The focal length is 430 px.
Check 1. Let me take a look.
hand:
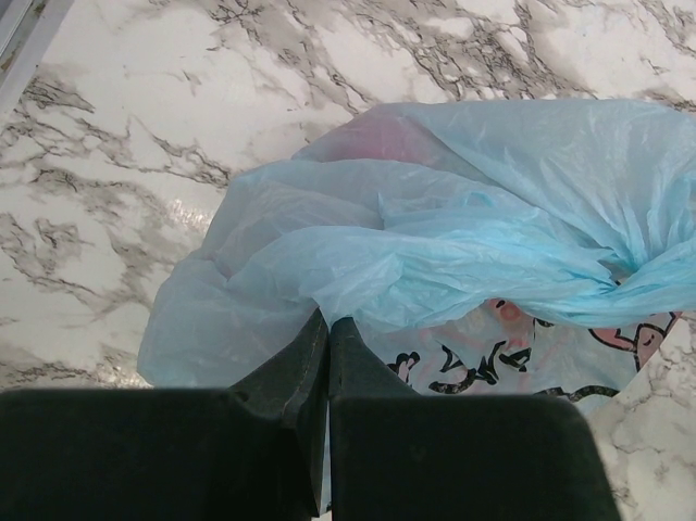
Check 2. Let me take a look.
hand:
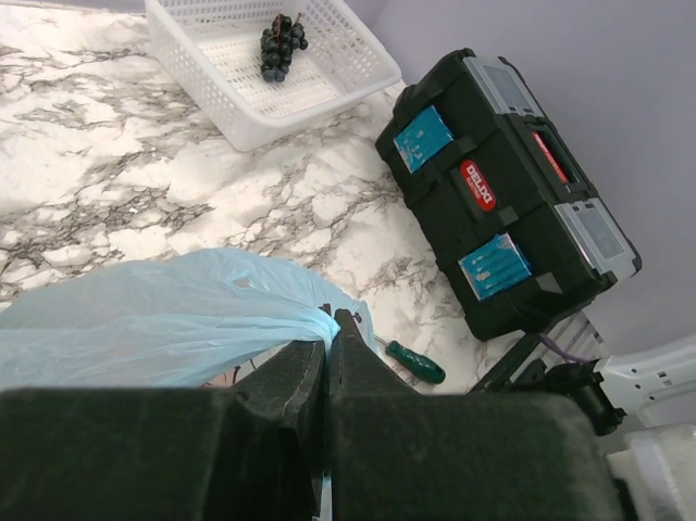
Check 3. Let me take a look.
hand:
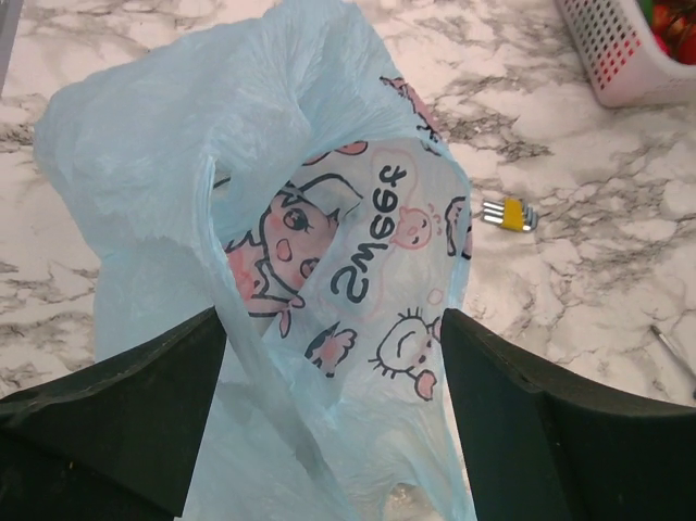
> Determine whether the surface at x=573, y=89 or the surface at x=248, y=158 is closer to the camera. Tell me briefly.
the surface at x=248, y=158
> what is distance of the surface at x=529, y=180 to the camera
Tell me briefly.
Maybe 45.8 centimetres.
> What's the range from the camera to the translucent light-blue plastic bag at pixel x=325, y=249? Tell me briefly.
Roughly 38.1 centimetres from the viewpoint.
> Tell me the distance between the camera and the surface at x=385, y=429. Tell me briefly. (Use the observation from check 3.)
Approximately 28.5 centimetres.
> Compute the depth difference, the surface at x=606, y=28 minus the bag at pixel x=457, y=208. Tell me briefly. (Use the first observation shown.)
About 19.2 centimetres.
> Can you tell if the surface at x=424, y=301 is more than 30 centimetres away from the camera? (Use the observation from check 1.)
No.
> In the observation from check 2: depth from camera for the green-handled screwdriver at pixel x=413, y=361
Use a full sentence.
The camera is 55.5 centimetres from the green-handled screwdriver at pixel x=413, y=361.
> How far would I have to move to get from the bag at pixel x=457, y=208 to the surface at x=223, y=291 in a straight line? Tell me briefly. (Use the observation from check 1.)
10.5 centimetres
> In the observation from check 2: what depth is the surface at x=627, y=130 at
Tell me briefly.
It's 69.1 centimetres away.
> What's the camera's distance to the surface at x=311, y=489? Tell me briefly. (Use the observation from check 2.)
Depth: 7.3 centimetres.
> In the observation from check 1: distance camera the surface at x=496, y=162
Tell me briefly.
Around 20.8 centimetres.
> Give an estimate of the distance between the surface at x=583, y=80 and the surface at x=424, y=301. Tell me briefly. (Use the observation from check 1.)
They're about 31.8 centimetres apart.
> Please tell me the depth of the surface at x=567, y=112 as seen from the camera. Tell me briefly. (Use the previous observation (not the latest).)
Roughly 74.4 centimetres.
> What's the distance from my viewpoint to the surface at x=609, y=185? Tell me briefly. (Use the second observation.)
Depth: 73.5 centimetres.
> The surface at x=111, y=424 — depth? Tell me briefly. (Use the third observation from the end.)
Its depth is about 3.1 centimetres.
